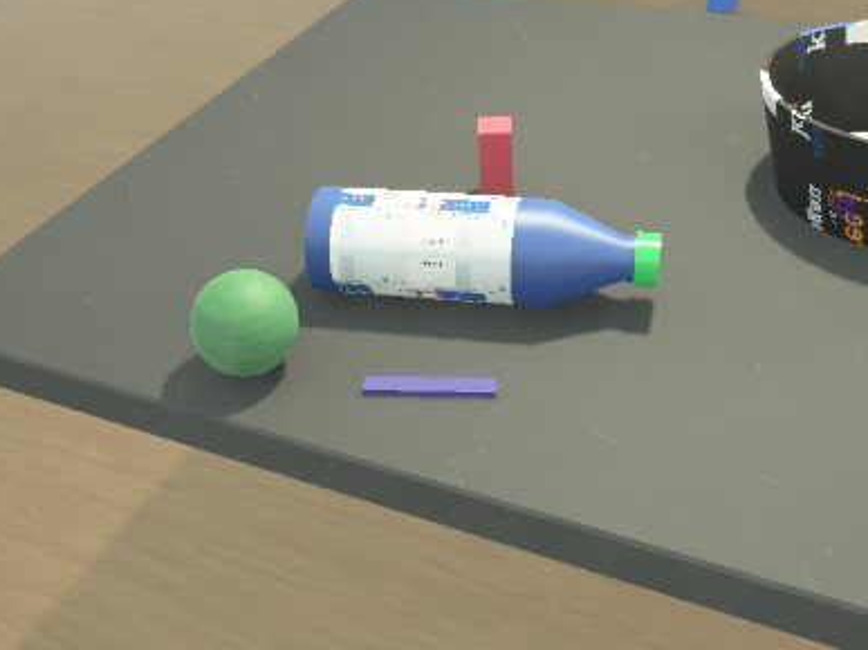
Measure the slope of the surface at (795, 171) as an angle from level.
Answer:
Approx. 76 degrees
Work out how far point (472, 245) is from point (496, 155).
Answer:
Approx. 12.2cm
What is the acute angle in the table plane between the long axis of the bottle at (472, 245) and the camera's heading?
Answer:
Approx. 75 degrees
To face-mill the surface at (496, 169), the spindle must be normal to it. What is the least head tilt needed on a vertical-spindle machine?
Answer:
Approx. 90 degrees
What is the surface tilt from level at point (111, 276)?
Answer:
Approx. 0 degrees
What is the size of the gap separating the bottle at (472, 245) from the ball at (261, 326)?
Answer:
Approx. 2.5cm
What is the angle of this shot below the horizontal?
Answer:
Approx. 38 degrees
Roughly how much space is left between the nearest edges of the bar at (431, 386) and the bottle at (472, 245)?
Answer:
Approx. 5.3cm
